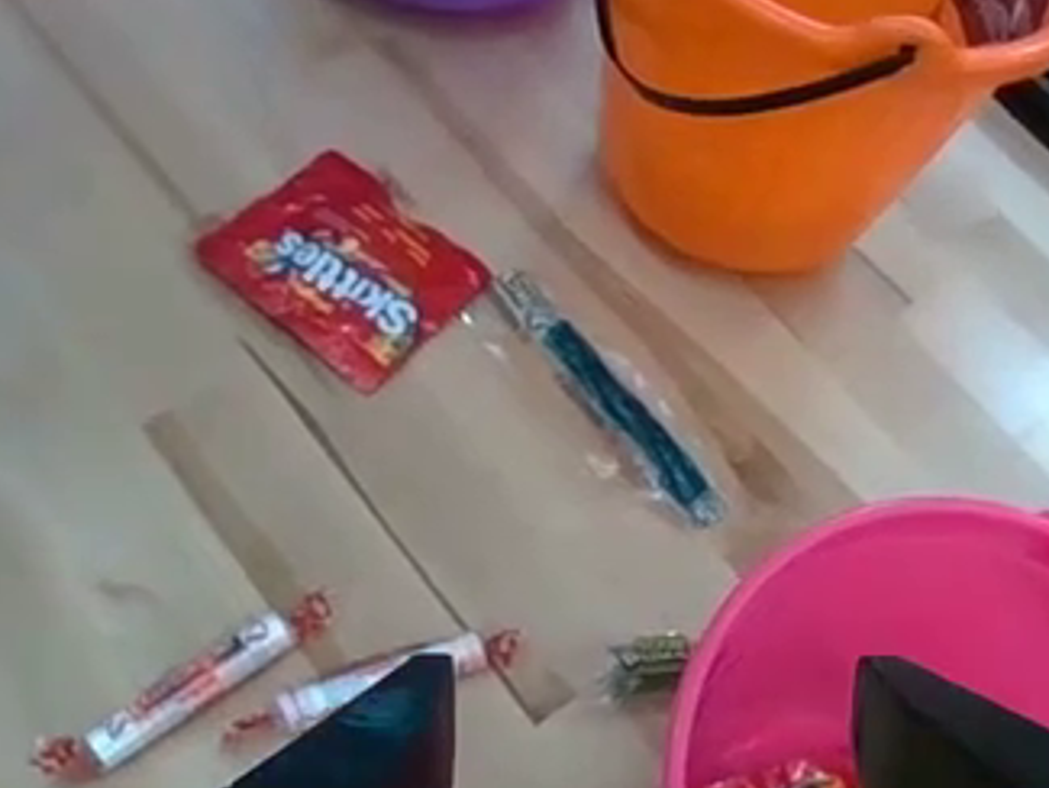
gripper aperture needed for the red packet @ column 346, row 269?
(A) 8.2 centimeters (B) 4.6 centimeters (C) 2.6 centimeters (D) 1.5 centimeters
(A)
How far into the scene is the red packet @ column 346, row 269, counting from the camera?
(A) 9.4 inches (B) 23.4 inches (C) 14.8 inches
(C)
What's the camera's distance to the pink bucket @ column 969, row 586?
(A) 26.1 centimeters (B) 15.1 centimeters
(A)
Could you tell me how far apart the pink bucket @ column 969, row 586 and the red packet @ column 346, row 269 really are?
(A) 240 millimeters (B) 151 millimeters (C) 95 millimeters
(A)
